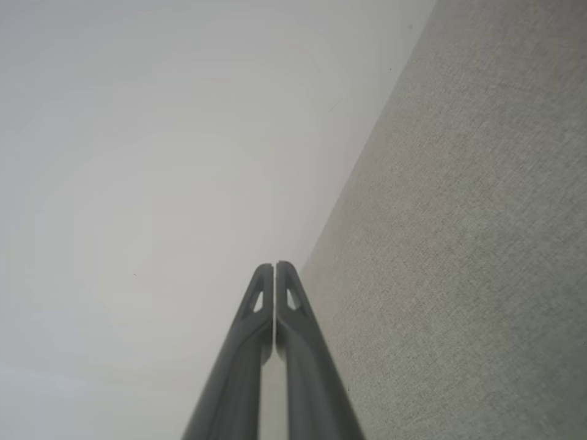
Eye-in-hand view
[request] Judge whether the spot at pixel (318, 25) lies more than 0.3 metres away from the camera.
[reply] Yes
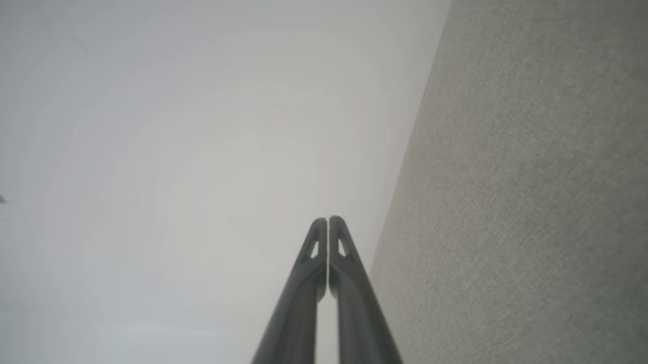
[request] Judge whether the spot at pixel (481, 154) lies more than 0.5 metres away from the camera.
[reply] No
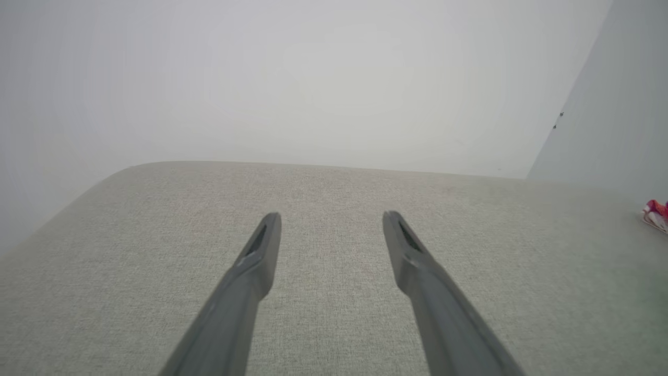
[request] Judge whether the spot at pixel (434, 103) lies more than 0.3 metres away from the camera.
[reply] Yes
